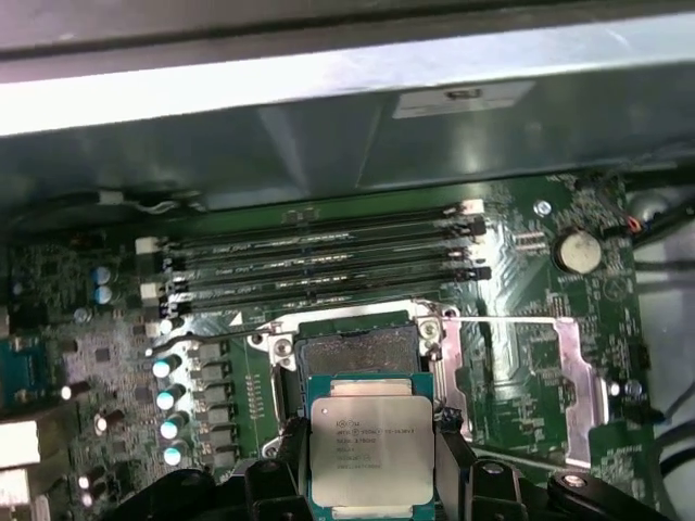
For my depth test, please say which of the open socket seen at (357, 351) and the cpu seen at (369, 440) is the farther object.
The open socket
Depth of the surface at (318, 468) from the viewer, in centimetres? Roughly is fine.
Roughly 15 cm
The surface at (523, 289) is how far from the camera, in centimetres? Roughly is fine.
Roughly 21 cm
Tell me the distance from the viewpoint to the surface at (311, 201). Use centimetres. Roughly is fine.
Roughly 21 cm
At what distance from the camera does the surface at (620, 26) appear, in centimetres? Roughly is fine.
Roughly 6 cm
Now find how far the open socket seen at (357, 351) is from the cpu seen at (369, 440). Use centimetres. Roughly is fine.
Roughly 6 cm
Please determine how far apart the surface at (167, 179) and the surface at (523, 289) are. Use centimetres. Roughly is fine.
Roughly 17 cm
